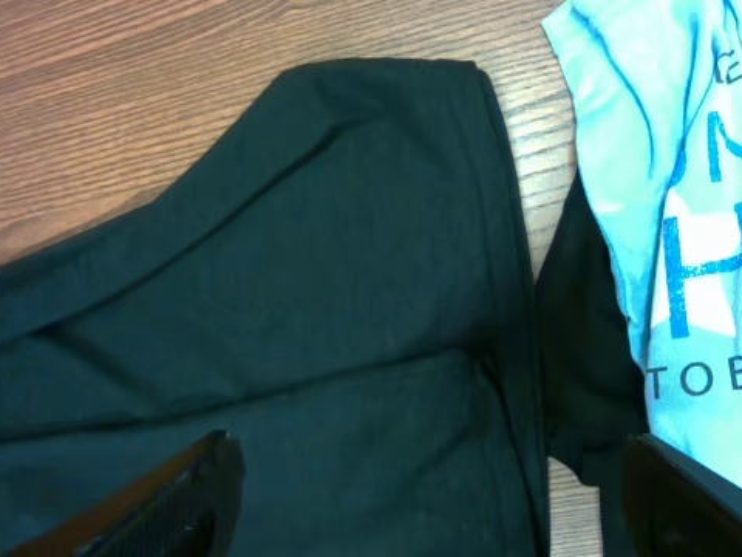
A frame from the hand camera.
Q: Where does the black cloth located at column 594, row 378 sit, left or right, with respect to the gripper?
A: Right
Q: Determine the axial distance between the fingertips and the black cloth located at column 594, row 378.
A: 5.7 inches
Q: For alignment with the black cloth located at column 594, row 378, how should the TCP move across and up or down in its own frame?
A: 3.3 inches to the right; 3.4 inches down
